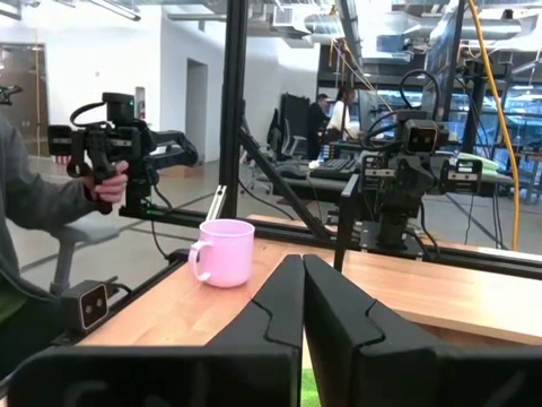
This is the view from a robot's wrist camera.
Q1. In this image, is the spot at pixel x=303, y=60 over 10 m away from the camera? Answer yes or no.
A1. no

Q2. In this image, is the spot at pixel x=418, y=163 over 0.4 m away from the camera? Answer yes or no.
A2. yes

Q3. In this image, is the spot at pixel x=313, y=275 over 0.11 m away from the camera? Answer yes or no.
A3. no

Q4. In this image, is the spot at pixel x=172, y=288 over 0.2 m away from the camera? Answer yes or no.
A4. yes

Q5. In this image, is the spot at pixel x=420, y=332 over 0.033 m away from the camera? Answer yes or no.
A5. yes

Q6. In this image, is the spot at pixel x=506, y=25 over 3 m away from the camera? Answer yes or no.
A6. yes

